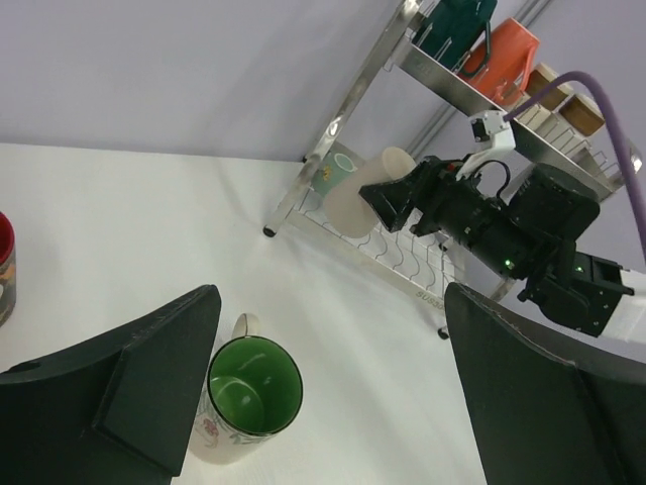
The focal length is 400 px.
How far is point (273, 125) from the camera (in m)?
0.756
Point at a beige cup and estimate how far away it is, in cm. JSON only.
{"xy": [350, 216], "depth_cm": 54.8}
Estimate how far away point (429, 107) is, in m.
0.943
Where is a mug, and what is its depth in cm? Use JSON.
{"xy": [252, 391], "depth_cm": 48.5}
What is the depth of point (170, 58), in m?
0.558
